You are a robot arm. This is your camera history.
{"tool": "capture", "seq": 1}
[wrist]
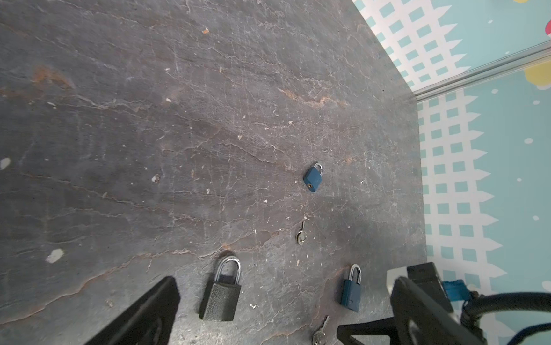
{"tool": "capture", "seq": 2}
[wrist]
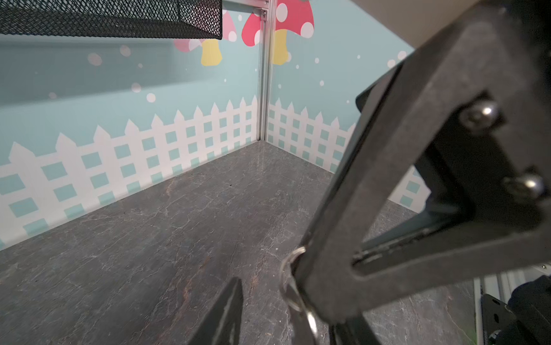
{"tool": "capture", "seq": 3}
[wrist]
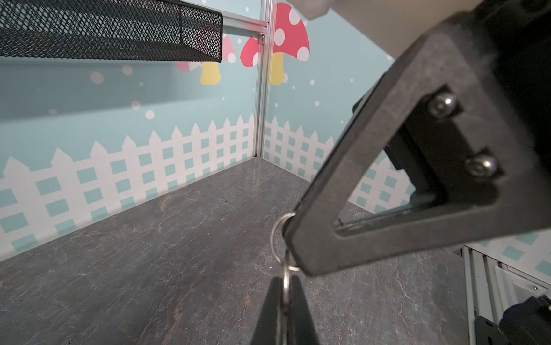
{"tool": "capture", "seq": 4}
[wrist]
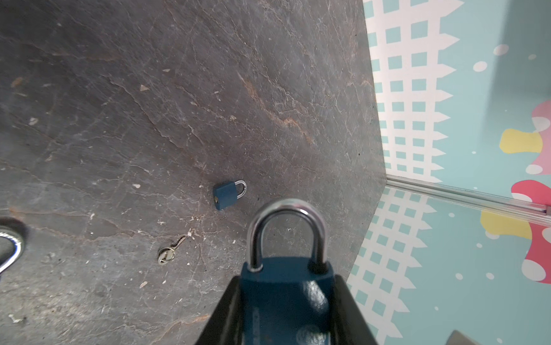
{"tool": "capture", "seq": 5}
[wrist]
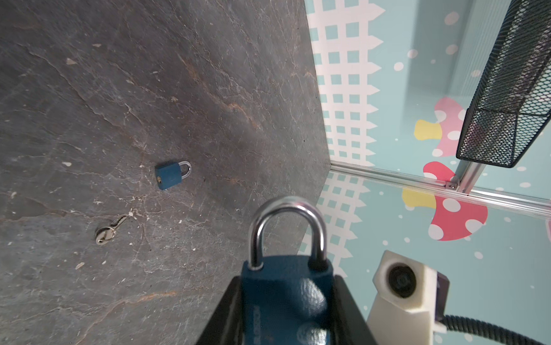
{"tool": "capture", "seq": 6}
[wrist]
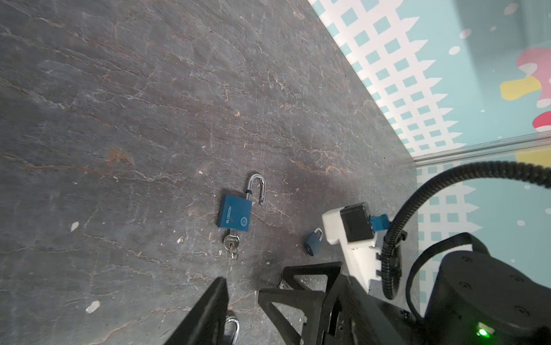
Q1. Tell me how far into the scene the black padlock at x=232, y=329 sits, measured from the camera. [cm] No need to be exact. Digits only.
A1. 24

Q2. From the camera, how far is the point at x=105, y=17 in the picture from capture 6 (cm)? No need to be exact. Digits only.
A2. 20

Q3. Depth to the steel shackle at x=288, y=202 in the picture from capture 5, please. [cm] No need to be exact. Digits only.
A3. 8

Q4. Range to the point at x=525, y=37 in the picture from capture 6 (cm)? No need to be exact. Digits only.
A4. 43

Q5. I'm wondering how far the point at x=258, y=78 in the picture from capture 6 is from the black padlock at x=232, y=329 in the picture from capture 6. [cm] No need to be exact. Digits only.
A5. 31

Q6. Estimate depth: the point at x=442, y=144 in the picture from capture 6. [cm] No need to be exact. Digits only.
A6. 74

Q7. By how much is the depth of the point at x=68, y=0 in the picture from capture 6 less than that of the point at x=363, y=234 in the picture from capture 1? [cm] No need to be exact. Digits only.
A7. 20

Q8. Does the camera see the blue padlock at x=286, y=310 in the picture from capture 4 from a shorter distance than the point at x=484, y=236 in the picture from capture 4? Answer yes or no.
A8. Yes

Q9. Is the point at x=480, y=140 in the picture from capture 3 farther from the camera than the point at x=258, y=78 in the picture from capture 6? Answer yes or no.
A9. No

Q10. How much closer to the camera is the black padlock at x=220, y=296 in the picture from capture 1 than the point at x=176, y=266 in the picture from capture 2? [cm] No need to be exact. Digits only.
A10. 20

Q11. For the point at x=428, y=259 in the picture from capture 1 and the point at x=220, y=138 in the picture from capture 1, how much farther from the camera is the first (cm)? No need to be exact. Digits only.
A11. 41

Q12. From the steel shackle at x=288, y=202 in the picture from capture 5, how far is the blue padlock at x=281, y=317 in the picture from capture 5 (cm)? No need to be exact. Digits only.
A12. 4

